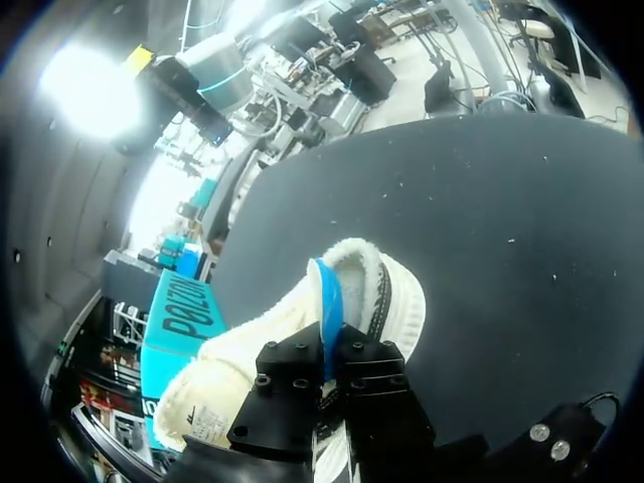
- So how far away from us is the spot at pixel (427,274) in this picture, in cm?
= 13.5
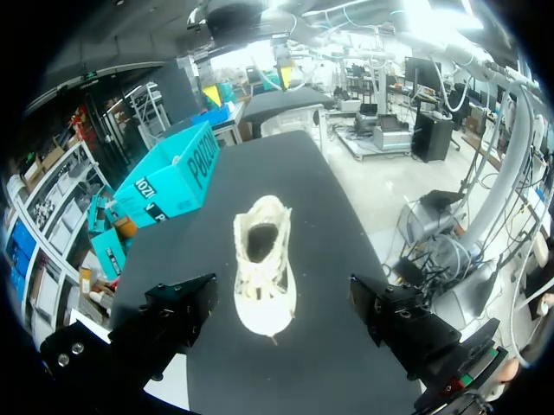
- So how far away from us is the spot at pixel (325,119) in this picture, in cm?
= 126.5
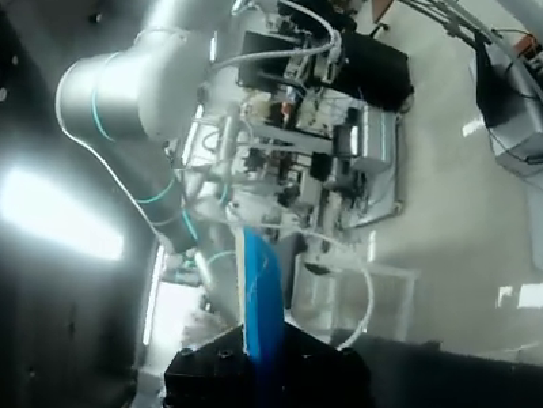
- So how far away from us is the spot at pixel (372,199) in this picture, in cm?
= 193.6
